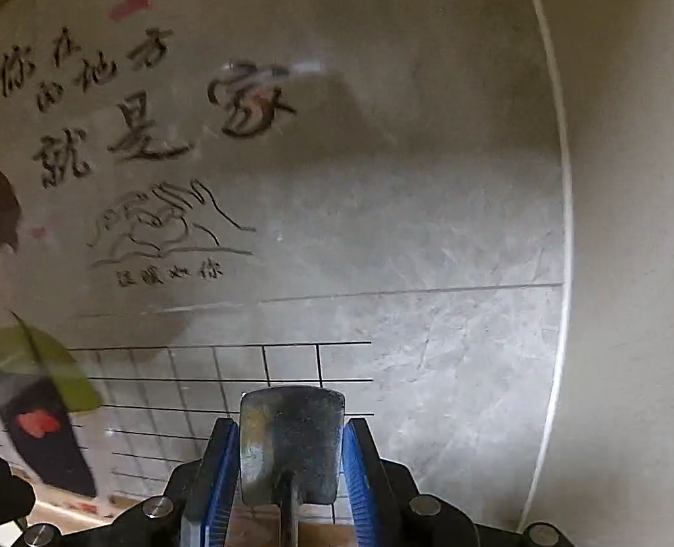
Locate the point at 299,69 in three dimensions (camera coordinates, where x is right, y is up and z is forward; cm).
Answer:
(-2.1, 13.2, 23.7)

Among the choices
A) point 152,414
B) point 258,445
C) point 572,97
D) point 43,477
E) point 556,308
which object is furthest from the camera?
point 43,477

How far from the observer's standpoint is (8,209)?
284 millimetres

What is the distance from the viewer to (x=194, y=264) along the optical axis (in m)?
0.278

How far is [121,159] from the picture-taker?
0.863 feet

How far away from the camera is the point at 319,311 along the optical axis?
0.276 m

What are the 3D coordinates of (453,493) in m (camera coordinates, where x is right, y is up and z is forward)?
(0.106, -0.185, 0.302)

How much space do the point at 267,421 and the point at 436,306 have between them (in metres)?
0.167

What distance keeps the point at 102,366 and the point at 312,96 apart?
0.932 ft

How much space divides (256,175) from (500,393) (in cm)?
23.2

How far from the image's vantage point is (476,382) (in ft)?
0.905

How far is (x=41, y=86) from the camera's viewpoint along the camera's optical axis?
0.251 m

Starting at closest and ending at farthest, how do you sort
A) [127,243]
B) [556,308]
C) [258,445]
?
[258,445] < [556,308] < [127,243]

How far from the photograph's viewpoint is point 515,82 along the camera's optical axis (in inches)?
8.79

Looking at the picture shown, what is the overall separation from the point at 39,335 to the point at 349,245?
1.020 ft

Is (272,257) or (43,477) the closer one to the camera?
(272,257)

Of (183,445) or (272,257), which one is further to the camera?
(183,445)

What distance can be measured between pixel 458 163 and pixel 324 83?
97 mm

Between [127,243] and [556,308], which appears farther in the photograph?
[127,243]

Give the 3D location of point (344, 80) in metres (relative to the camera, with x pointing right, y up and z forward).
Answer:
(0.007, 0.123, 0.236)

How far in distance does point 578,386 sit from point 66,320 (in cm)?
41.8

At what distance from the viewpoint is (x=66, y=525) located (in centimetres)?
38.3

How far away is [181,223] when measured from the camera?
271 millimetres
